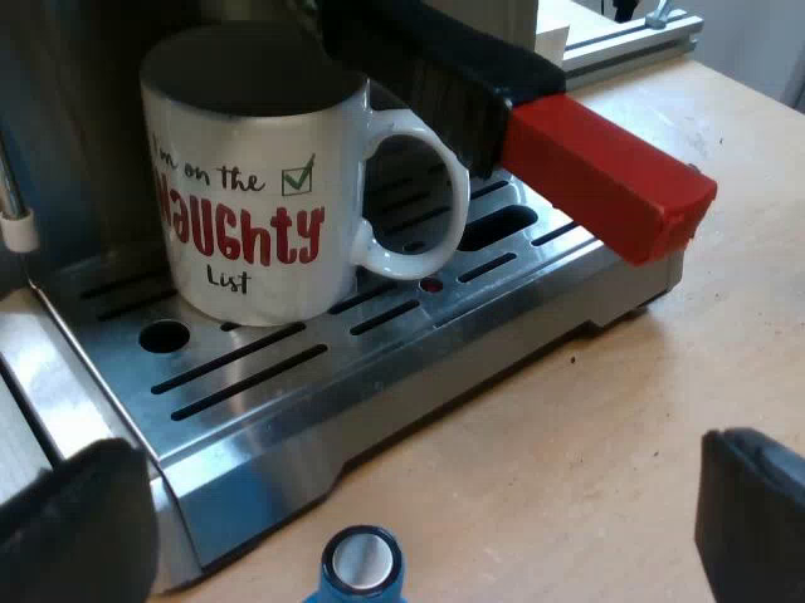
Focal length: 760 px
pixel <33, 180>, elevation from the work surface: 10 centimeters
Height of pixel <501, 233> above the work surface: 5 centimeters
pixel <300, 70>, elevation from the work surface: 15 centimeters
